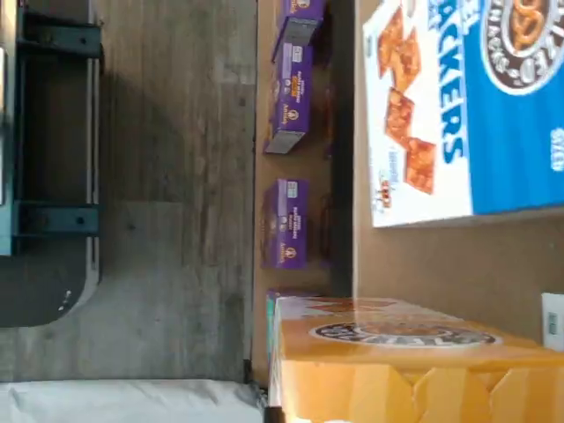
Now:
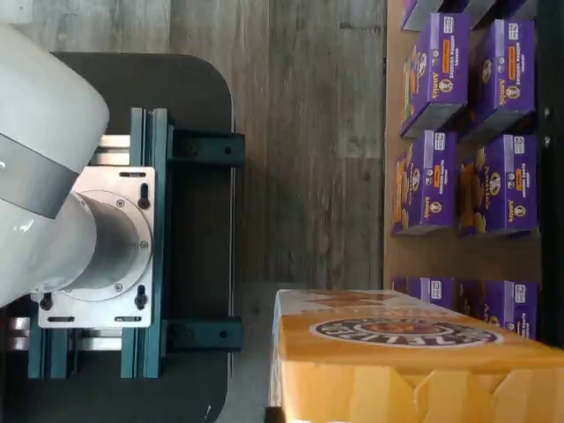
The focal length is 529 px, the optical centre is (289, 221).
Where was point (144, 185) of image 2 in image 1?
out of view
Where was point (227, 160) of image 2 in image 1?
[83, 50]
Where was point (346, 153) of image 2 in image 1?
[222, 78]
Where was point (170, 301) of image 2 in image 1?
[25, 189]
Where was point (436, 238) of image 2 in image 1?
[303, 157]
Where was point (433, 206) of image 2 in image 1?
[291, 113]
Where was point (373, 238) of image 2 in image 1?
[247, 160]
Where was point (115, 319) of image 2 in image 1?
out of view
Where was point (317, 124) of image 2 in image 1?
[193, 48]
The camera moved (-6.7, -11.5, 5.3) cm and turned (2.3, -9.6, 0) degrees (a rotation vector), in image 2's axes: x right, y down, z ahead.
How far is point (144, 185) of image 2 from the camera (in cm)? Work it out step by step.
Same point in image 1: out of view, so can't triangulate
Estimated depth ≈ 63.3 cm
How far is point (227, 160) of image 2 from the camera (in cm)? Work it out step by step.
Same point in image 1: (83, 50)
Lens distortion: small
Corrected for the turn = (83, 50) rotated by (-2.3, 9.6, 0) degrees = (181, 81)
Parallax in y = 81 − 160 = -79 px
Pixels from centre = 81 − 221 = -140 px
Depth = (focal length × move down − pixels from centre × move ahead) ÷ parallax = (529 × (-11.5) − (-140) × 5.3) ÷ (-79) = (-6083.5 − (-742)) ÷ (-79) = -5341.5 ÷ (-79) = 67.6 cm
